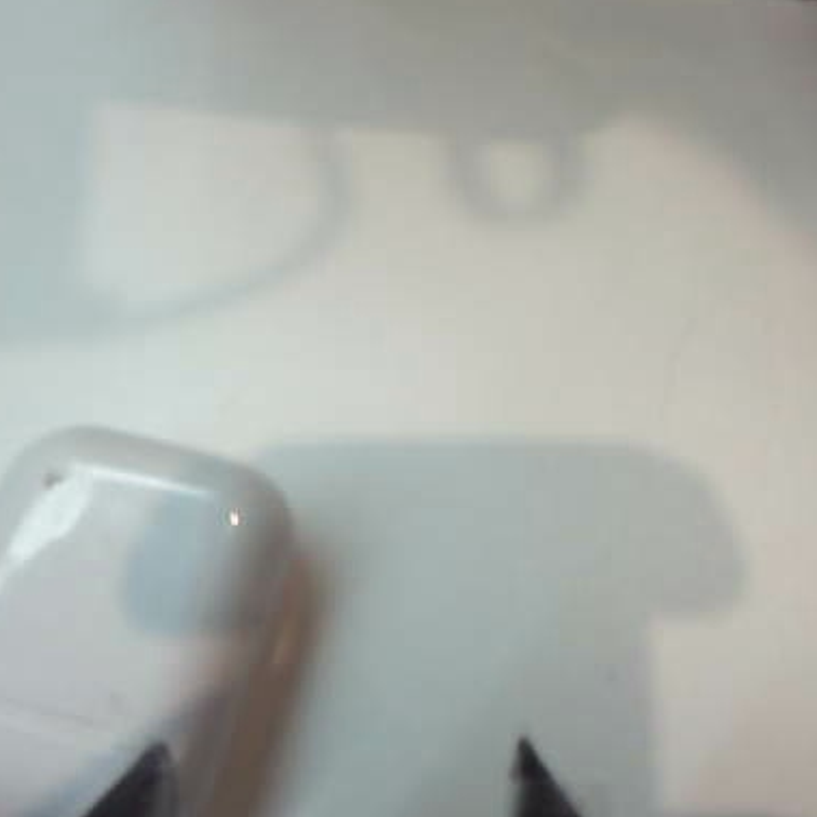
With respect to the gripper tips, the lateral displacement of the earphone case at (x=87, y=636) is 3.5 centimeters to the left.
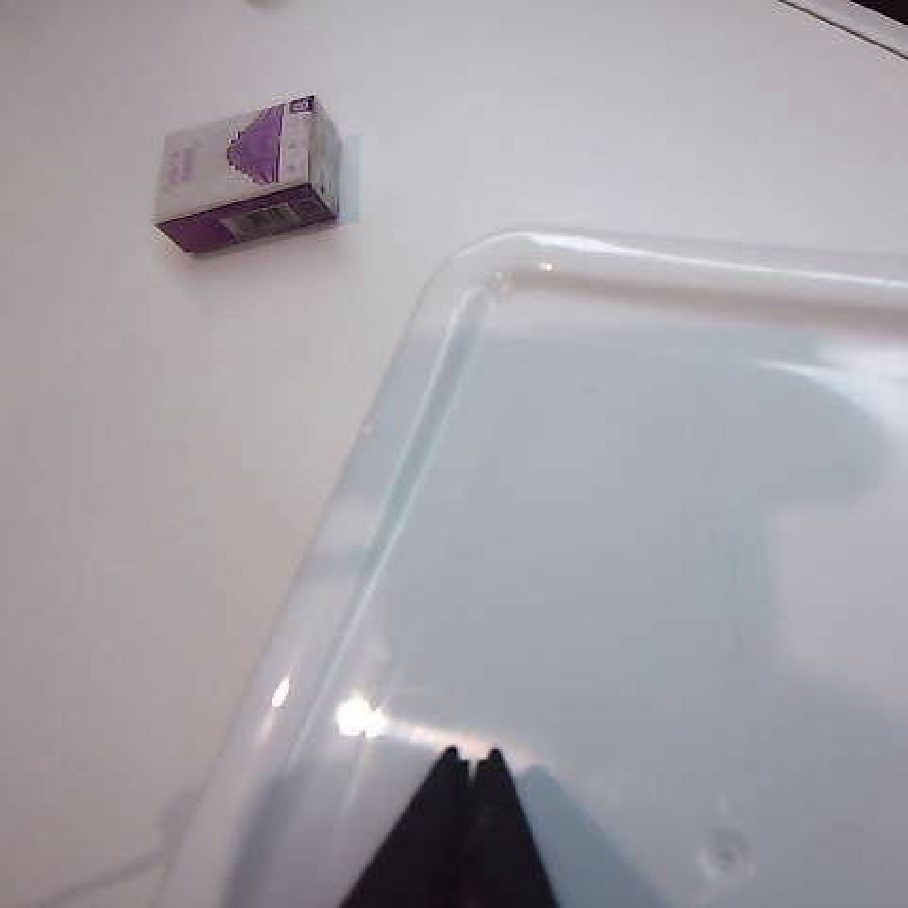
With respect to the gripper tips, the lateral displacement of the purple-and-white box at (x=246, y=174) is 13.1 centimeters to the left.
